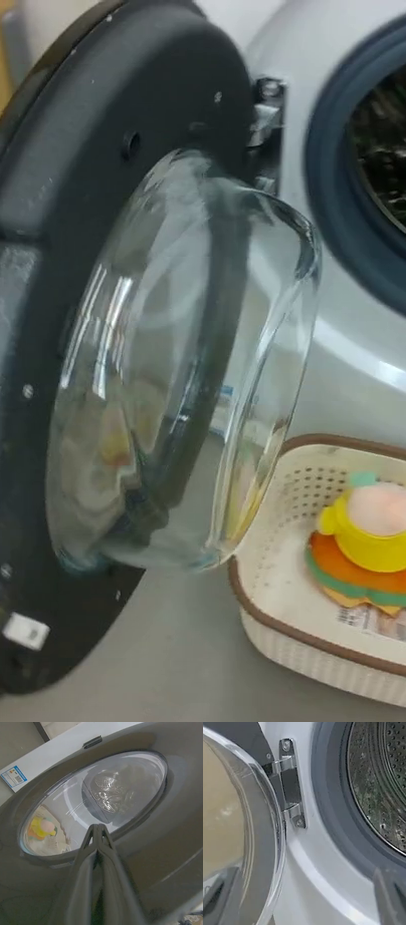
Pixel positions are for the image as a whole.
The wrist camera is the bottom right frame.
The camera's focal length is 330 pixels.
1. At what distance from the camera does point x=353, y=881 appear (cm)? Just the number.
52.6
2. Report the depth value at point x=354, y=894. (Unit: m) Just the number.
0.536
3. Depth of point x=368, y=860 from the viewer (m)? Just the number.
0.494
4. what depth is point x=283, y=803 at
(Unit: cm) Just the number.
50.6
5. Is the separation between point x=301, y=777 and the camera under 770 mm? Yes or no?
yes
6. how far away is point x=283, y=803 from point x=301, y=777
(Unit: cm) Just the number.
5.0
